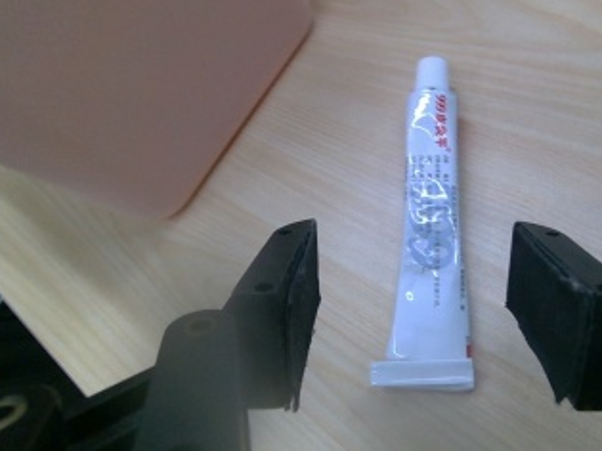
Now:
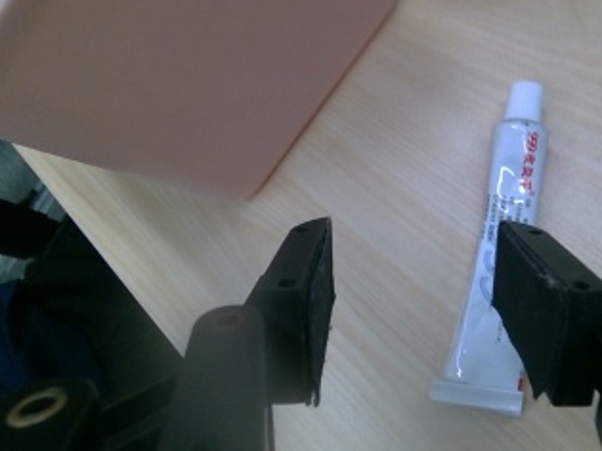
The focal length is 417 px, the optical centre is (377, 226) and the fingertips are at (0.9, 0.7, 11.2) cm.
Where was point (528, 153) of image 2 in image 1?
[439, 114]
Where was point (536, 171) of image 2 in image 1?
[449, 129]
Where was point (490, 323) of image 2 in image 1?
[424, 288]
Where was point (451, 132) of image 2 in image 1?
[371, 122]
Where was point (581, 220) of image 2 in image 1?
[502, 176]
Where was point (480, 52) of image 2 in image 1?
[390, 53]
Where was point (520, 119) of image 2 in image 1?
[428, 86]
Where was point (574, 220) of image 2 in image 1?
[494, 178]
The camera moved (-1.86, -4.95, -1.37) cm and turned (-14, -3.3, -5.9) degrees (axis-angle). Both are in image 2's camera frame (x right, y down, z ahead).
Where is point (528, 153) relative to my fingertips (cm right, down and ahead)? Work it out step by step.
In image 1: (439, 114)
Lens distortion: small
Without the rotation = (439, 114) rotated by (14, 3.3, 5.9) degrees = (490, 2)
Parallax in y = 2 - 153 = -151 px
Pixels from centre = 2 - 226 = -224 px
Depth = (focal length · move down - pixels from centre · move ahead) / parallax = (417 · (-4.95) - (-224) · (-1.37)) / (-151) = (-2064.15 - 306.88) / (-151) = -2371.03 / (-151) = 15.7 cm
Right of the camera = (x - centre x) · depth / focal length = (528 - 377) · 15.7 / 417 = 5.7 cm
Down from the camera = (y - centre y) · depth / focal length = (153 - 226) · 15.7 / 417 = -2.7 cm
From the fingertips = (right, down, depth) - fingertips = (5.7, -2.7, 15.7) - (0.9, 0.7, 11.2) = (4.8, -3.4, 4.5) cm
Between the fingers? no
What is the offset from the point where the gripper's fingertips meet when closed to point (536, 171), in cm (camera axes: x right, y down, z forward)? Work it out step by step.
In image 1: (449, 129)
Lens distortion: small
Without the rotation = (449, 129) rotated by (14, 3.3, 5.9) degrees = (498, 21)
Parallax in y = 21 - 171 = -150 px
Pixels from centre = 21 - 226 = -205 px
Depth = (focal length · move down - pixels from centre · move ahead) / parallax = (417 · (-4.95) - (-205) · (-1.37)) / (-150) = (-2064.15 - 280.85) / (-150) = -2345 / (-150) = 15.6 cm
Right of the camera = (x - centre x) · depth / focal length = (536 - 377) · 15.6 / 417 = 5.9 cm
Down from the camera = (y - centre y) · depth / focal length = (171 - 226) · 15.6 / 417 = -2.1 cm
From the fingertips = (right, down, depth) - fingertips = (5.9, -2.1, 15.6) - (0.9, 0.7, 11.2) = (5.0, -2.8, 4.4) cm
Between the fingers? no
